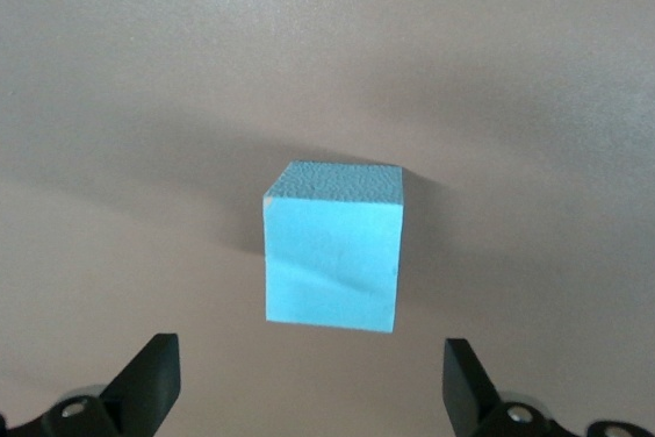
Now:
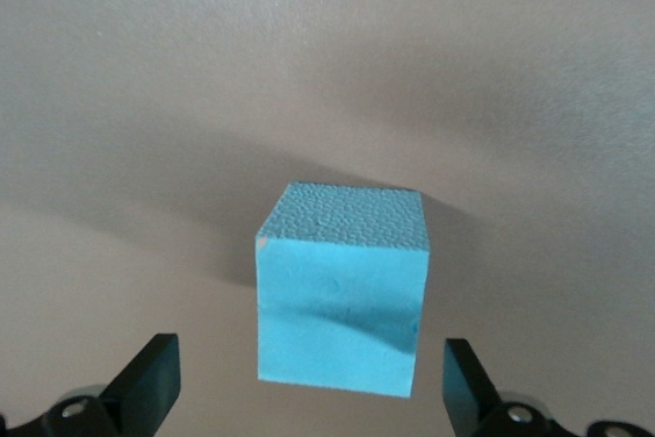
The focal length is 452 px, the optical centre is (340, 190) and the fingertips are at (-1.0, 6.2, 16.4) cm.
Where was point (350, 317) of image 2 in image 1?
[340, 263]
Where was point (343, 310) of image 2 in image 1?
[334, 258]
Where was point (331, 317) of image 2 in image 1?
[325, 264]
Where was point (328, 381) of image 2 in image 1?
[324, 320]
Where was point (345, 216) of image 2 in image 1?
[337, 183]
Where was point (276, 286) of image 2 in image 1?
[281, 238]
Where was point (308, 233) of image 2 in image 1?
[305, 194]
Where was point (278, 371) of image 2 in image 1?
[282, 312]
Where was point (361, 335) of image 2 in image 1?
[350, 279]
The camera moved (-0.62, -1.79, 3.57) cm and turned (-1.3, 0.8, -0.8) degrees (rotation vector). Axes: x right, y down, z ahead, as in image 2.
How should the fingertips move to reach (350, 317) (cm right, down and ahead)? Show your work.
In image 1: (340, 263)
Lens distortion: small
Without the rotation = (340, 263) rotated by (1.3, -0.8, 0.8) degrees = (333, 252)
Disparity in y = 252 - 317 = -65 px
Pixels from centre = 252 - 190 = 62 px
Depth = (focal length × move down - pixels from centre × move ahead) / disparity = (452 × (-1.79) - 62 × 3.57) / (-65) = (-809.08 - 221.34) / (-65) = -1030.42 / (-65) = 15.9 cm
Right of the camera = (x - centre x) × depth / focal length = (350 - 340) × 15.9 / 452 = 0.4 cm
Down from the camera = (y - centre y) × depth / focal length = (317 - 190) × 15.9 / 452 = 4.5 cm
From the fingertips = (right, down, depth) - fingertips = (0.4, 4.5, 15.9) - (-1.0, 6.2, 16.4) = (1.4, -1.7, -0.5) cm
Between the fingers? no
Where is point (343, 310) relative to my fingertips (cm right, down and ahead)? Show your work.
In image 1: (334, 258)
Lens distortion: small
Without the rotation = (334, 258) rotated by (1.3, -0.8, 0.8) degrees = (327, 247)
Disparity in y = 247 - 310 = -63 px
Pixels from centre = 247 - 190 = 57 px
Depth = (focal length × move down - pixels from centre × move ahead) / disparity = (452 × (-1.79) - 57 × 3.57) / (-63) = (-809.08 - 203.49) / (-63) = -1012.57 / (-63) = 16.1 cm
Right of the camera = (x - centre x) × depth / focal length = (343 - 340) × 16.1 / 452 = 0.1 cm
Down from the camera = (y - centre y) × depth / focal length = (310 - 190) × 16.1 / 452 = 4.3 cm
From the fingertips = (right, down, depth) - fingertips = (0.1, 4.3, 16.1) - (-1.0, 6.2, 16.4) = (1.1, -1.9, -0.3) cm
Between the fingers? no
